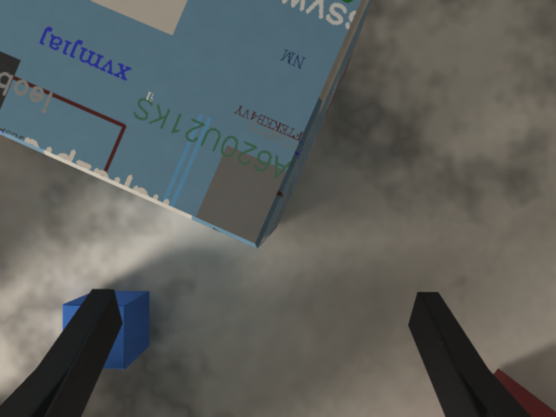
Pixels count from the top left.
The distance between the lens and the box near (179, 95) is 2.8 inches.
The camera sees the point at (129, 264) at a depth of 6.0 inches.
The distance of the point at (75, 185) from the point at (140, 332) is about 2.6 inches.
